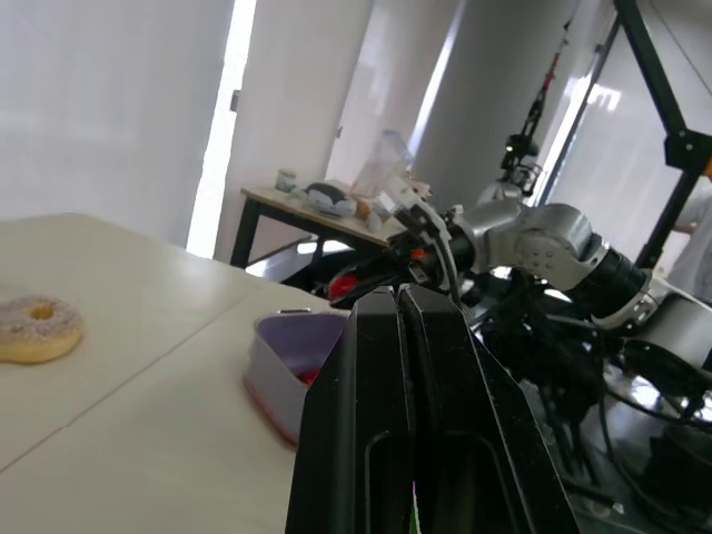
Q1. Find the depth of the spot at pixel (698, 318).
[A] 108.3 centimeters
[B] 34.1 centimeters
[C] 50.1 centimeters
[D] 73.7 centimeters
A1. [B]

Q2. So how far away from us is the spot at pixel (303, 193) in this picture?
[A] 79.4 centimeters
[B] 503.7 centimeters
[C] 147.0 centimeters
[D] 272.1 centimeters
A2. [C]

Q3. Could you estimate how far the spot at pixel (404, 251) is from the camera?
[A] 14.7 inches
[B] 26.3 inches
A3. [A]

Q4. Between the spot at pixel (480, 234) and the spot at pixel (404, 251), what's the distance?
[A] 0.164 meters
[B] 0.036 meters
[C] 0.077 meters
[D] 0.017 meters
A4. [C]

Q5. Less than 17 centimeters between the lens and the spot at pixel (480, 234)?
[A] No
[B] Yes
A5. [A]

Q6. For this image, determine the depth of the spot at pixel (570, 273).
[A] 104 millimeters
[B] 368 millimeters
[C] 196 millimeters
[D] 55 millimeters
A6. [B]

